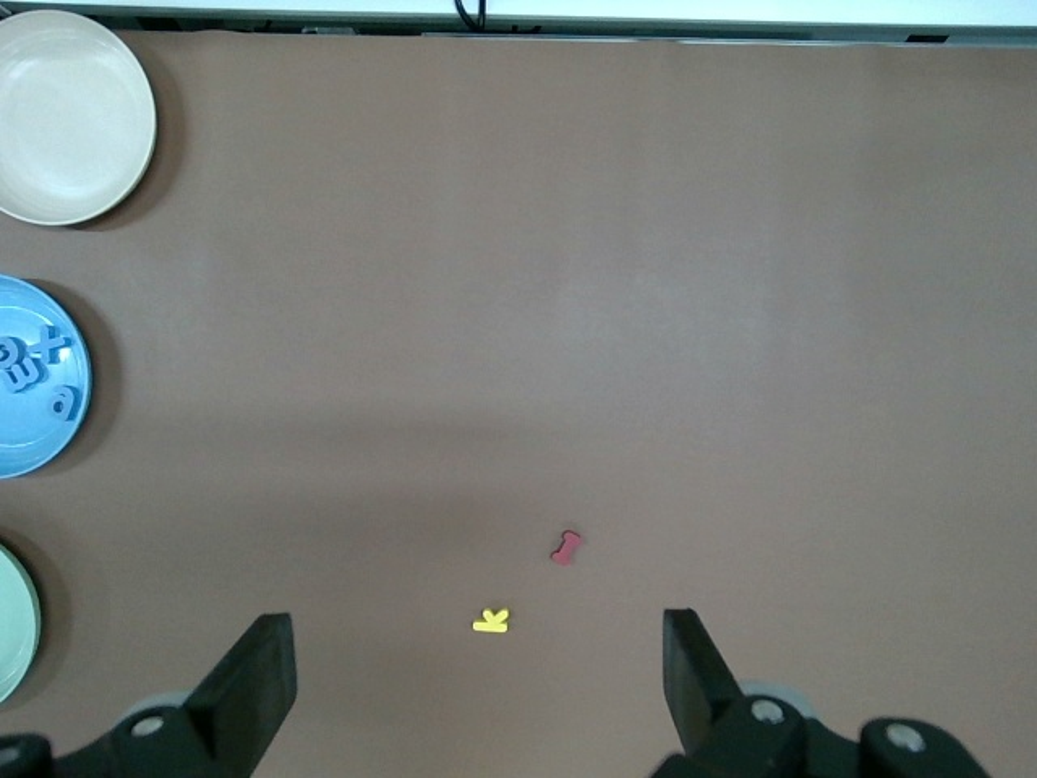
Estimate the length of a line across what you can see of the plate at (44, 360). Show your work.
Physical size ≈ 16.1 cm
Edges: (45, 294), (45, 462)
Size in the image = 462 - 294 = 168 px
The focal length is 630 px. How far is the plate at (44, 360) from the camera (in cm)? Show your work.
Depth = focal length * physical size / size in the image = 630 * 16.1 / 168 = 60.4 cm
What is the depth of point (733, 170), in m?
0.579
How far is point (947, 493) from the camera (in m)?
0.584
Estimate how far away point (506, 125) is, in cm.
58.6
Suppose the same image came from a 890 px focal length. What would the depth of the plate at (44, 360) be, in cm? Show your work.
Depth = focal length * physical size / size in the image = 890 * 16.1 / 168 = 85.3 cm
